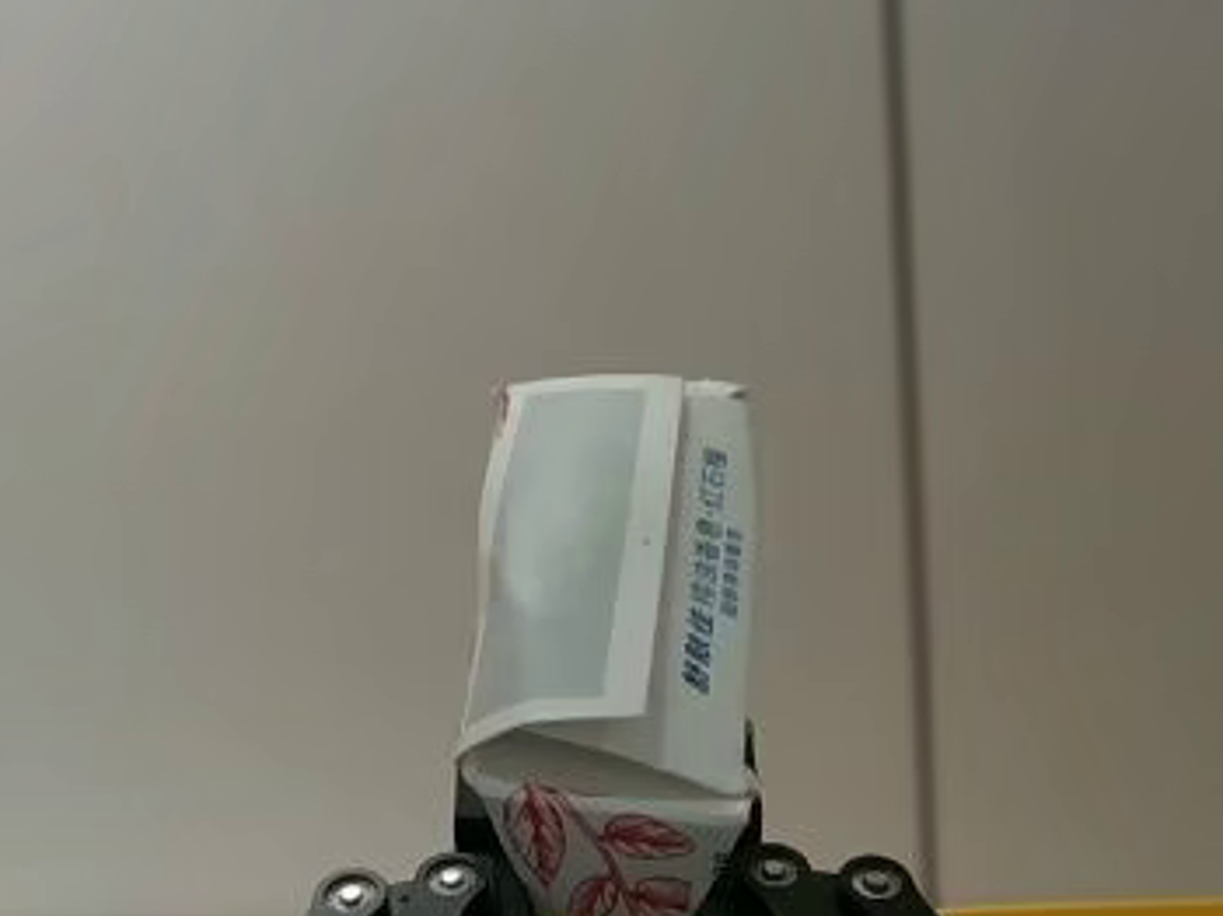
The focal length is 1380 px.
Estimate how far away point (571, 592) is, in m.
0.156
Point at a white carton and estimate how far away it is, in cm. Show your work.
Pixel: (599, 756)
Endpoints: (473, 671), (746, 671)
Size in the image = 746 - 473 = 273 px
Actual size ≈ 3.1 cm
Depth = focal length · actual size / size in the image = 1380 · 3.1 / 273 = 15.7 cm
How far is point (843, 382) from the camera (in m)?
0.467
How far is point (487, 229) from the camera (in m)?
0.473
